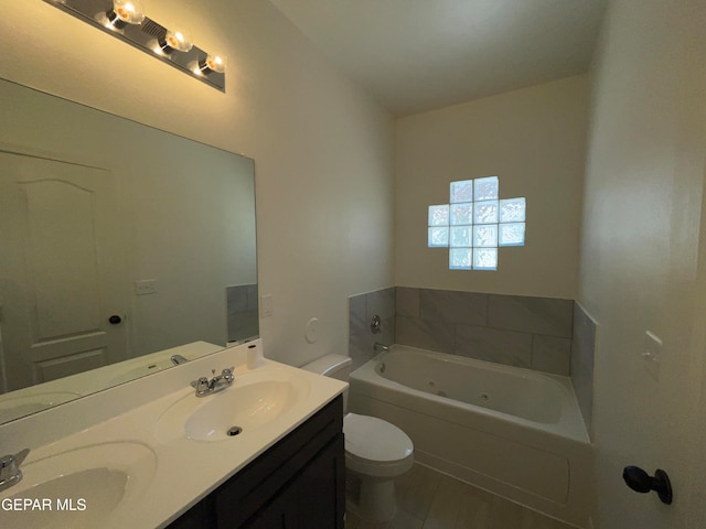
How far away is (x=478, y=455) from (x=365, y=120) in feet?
8.49

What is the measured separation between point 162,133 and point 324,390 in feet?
3.99

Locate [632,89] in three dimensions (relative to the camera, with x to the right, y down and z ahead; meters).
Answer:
(1.07, -0.67, 1.04)

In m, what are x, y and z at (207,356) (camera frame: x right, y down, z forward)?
(-0.65, 0.42, 1.23)

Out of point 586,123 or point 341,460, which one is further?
point 586,123

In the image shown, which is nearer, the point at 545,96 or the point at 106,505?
the point at 106,505

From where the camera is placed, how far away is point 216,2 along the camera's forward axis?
1225 millimetres

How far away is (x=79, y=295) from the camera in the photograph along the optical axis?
88cm

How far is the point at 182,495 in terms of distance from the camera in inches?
24.5

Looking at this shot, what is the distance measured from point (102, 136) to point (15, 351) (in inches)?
27.7

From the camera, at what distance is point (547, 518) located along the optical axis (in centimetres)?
154

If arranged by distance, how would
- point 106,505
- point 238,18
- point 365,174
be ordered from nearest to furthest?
point 106,505 < point 238,18 < point 365,174

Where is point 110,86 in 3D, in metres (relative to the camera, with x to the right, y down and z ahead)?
(-0.83, -0.61, 0.94)

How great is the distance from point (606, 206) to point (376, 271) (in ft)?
5.28

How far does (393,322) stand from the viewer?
2.86 m

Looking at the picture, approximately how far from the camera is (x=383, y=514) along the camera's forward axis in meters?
1.51

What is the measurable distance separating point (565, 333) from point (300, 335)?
2.05 metres

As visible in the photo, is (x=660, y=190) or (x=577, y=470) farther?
(x=577, y=470)

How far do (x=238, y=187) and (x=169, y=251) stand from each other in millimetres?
447

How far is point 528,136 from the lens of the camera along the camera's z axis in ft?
7.26

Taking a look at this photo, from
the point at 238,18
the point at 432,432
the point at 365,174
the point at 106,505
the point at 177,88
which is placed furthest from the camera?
the point at 365,174

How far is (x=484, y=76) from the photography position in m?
2.06

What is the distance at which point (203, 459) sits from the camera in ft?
2.43
